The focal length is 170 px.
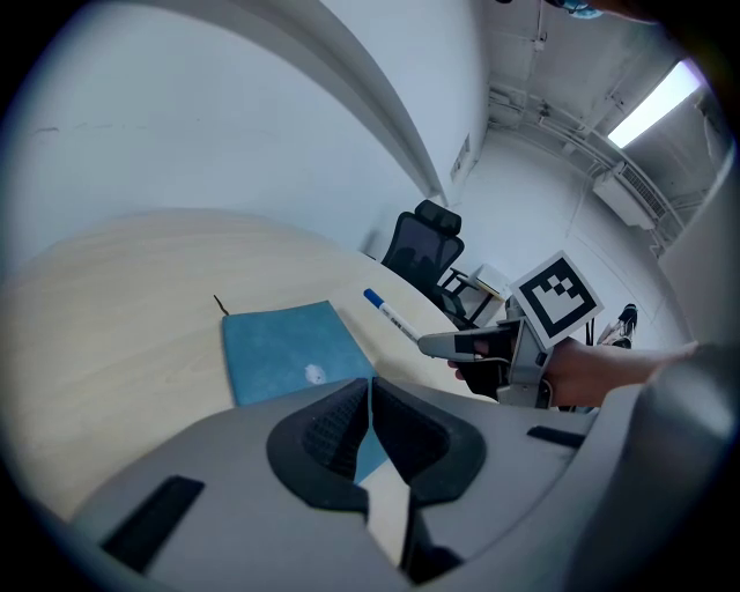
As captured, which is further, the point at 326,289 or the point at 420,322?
the point at 420,322

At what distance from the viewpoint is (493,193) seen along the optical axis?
209.7 cm

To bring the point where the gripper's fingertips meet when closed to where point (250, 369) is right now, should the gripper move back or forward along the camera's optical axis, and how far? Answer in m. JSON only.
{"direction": "forward", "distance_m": 0.037}

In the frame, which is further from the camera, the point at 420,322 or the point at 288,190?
the point at 288,190

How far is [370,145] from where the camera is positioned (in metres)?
0.839

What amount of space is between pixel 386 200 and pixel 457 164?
4.432ft

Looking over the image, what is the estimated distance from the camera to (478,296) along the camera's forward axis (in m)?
2.428

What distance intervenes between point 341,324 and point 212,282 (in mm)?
218

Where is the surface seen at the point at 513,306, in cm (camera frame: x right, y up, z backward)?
(15.5, -1.5, -15.8)

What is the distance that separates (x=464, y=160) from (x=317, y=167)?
2227 mm

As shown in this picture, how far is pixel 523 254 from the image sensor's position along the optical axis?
6.792 ft

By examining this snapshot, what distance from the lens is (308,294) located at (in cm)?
30.7

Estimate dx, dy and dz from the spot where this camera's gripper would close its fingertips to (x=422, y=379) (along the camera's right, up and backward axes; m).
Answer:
(0.072, -0.080, -0.137)

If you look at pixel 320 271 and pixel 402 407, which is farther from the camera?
pixel 320 271

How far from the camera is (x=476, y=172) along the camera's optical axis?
83.97 inches

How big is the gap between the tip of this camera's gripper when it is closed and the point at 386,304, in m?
0.159

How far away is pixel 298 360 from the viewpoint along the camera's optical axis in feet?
0.595

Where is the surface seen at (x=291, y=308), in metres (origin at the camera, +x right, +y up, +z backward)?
(-0.115, -0.021, -0.242)

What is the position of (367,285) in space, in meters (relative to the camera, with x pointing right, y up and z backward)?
(-0.009, 0.022, -0.451)

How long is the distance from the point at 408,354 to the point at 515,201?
3039 millimetres

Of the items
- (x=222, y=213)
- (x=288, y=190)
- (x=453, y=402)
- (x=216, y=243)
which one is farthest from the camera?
(x=288, y=190)

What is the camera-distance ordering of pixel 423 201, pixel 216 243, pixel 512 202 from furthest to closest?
1. pixel 512 202
2. pixel 423 201
3. pixel 216 243

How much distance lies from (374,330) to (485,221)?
283.5 centimetres

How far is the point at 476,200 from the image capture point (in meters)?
2.237

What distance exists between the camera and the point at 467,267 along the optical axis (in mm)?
2499

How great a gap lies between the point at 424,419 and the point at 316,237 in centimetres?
66.5

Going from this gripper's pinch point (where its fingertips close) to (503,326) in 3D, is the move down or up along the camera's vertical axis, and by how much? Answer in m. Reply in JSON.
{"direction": "up", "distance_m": 0.021}
